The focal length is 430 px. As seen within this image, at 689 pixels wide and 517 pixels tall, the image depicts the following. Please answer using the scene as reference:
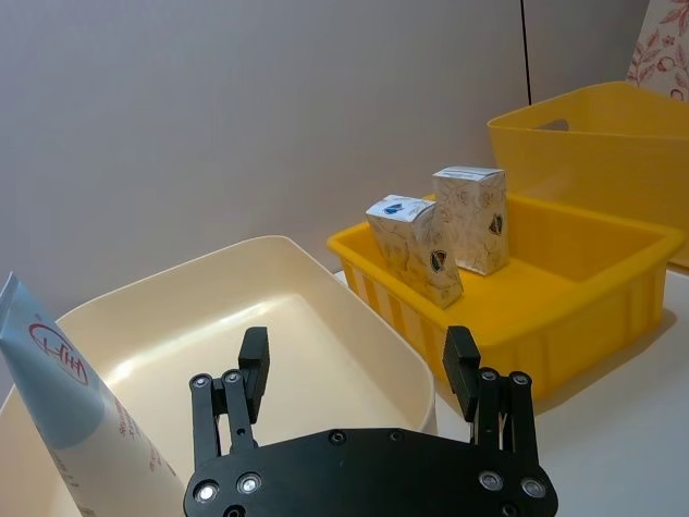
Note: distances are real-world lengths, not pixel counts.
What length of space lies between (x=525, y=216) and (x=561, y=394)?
0.179 metres

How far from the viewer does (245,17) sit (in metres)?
0.410

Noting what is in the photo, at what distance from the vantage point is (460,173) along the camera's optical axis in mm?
409

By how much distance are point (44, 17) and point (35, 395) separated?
0.335 meters

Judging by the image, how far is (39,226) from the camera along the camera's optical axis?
39.6 cm

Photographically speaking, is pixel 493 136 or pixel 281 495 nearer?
pixel 281 495

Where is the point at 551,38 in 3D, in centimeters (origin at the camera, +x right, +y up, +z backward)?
(27.1, 28.8, -55.8)

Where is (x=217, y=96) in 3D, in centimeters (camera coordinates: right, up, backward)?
(-12.6, 16.0, -42.1)

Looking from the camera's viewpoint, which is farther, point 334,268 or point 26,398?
point 334,268

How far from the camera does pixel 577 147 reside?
399mm

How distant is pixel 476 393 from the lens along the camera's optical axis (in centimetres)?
15.2

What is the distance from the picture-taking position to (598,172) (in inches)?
15.43

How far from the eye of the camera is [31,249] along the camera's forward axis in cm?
39.9

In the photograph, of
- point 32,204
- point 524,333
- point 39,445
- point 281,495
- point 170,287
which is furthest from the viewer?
point 170,287

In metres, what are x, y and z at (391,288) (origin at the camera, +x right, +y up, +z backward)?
(0.035, -0.023, -0.319)

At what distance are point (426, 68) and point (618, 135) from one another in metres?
0.231

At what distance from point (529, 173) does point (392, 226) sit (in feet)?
0.709

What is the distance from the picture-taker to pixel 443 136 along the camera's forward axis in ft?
1.763

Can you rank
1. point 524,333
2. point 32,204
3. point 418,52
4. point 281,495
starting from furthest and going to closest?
1. point 418,52
2. point 32,204
3. point 524,333
4. point 281,495

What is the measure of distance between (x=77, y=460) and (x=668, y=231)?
370 mm

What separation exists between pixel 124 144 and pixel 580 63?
0.589 m

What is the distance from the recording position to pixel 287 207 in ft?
1.593

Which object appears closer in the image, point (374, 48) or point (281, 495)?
point (281, 495)
